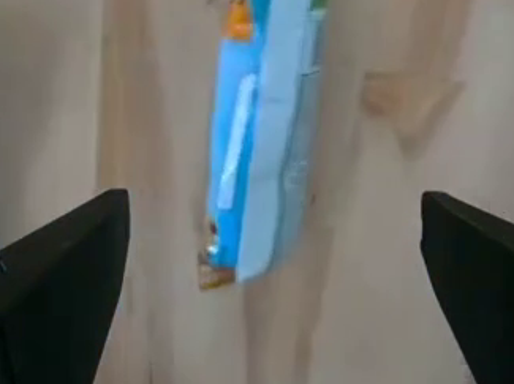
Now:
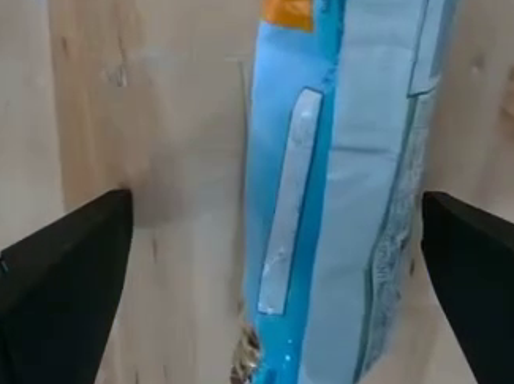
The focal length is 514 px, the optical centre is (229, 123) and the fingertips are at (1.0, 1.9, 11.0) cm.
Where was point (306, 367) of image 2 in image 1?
[243, 245]
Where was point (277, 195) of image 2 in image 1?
[229, 129]
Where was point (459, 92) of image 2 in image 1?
[336, 85]
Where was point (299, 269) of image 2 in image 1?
[240, 180]
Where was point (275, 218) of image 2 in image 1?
[229, 147]
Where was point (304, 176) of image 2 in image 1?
[245, 122]
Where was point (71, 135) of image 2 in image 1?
[107, 98]
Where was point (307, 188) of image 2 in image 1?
[246, 130]
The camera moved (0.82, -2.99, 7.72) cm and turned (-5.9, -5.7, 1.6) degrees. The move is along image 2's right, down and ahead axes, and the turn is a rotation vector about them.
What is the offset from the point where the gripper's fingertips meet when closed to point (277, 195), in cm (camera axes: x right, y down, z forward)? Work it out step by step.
In image 1: (229, 129)
Lens distortion: small
Corrected for the turn = (229, 129) rotated by (5.9, 5.7, -1.6) degrees = (280, 75)
Shift in y = 75 - 195 = -120 px
Pixels from centre = 75 - 123 = -48 px
Depth = (focal length × move down - pixels from centre × move ahead) / shift = (514 × (-2.99) - (-48) × 7.72) / (-120) = (-1536.86 - (-370.56)) / (-120) = -1166.3 / (-120) = 9.7 cm
Right of the camera = (x - centre x) × depth / focal length = (277 - 229) × 9.7 / 514 = 0.9 cm
Down from the camera = (y - centre y) × depth / focal length = (195 - 123) × 9.7 / 514 = 1.4 cm
Offset = (right, down, depth) - fingertips = (0.9, 1.4, 9.7) - (1.0, 1.9, 11.0) = (-0.1, -0.5, -1.3) cm
If I closed now, would that point be between the fingertips? yes
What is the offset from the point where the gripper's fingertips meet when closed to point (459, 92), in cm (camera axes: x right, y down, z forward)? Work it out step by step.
In image 1: (336, 85)
Lens distortion: small
Corrected for the turn = (336, 85) rotated by (5.9, 5.7, -1.6) degrees = (391, 26)
Shift in x = 391 - 459 = -68 px
Pixels from centre = 391 - 229 = 162 px
Depth = (focal length × move right - pixels from centre × move ahead) / shift = (514 × 0.82 - 162 × 7.72) / (-68) = (421.48 - 1250.64) / (-68) = -829.16 / (-68) = 12.2 cm
Right of the camera = (x - centre x) × depth / focal length = (459 - 229) × 12.2 / 514 = 5.5 cm
Down from the camera = (y - centre y) × depth / focal length = (92 - 123) × 12.2 / 514 = -0.7 cm
Offset = (right, down, depth) - fingertips = (5.5, -0.7, 12.2) - (1.0, 1.9, 11.0) = (4.5, -2.6, 1.2) cm
If I closed now, would that point be between the fingertips? no
